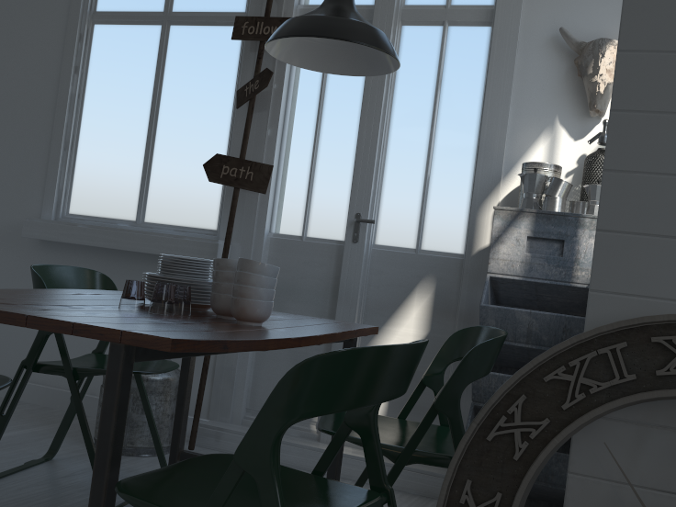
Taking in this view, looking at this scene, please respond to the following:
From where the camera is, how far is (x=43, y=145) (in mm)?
5628

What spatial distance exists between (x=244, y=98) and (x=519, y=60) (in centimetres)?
163

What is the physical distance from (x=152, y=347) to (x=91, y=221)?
3.79m

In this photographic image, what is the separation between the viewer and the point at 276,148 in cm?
496

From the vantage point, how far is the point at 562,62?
4344 millimetres

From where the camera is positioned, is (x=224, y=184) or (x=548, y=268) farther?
(x=224, y=184)

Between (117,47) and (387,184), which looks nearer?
(387,184)

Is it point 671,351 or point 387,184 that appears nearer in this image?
point 671,351

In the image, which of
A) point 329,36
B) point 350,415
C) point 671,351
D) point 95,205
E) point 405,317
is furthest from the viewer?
point 95,205

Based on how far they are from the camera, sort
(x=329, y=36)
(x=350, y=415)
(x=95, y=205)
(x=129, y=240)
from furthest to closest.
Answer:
(x=95, y=205) → (x=129, y=240) → (x=329, y=36) → (x=350, y=415)

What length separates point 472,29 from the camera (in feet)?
15.1

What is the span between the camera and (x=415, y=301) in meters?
4.61

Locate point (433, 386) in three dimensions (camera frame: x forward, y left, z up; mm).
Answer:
(3254, -385, -532)

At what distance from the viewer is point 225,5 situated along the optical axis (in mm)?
5234

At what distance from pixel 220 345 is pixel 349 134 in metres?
2.95

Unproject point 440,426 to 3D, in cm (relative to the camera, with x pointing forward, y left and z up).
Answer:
(322, -41, -69)

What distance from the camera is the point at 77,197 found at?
18.3 ft

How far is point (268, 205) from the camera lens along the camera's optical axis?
496cm

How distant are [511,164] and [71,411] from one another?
2.64 m

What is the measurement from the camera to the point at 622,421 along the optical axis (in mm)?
1919

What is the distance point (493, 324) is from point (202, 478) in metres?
1.99

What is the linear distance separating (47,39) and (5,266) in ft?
5.21

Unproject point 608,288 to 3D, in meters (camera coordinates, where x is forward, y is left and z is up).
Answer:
(1.95, -0.65, -0.09)
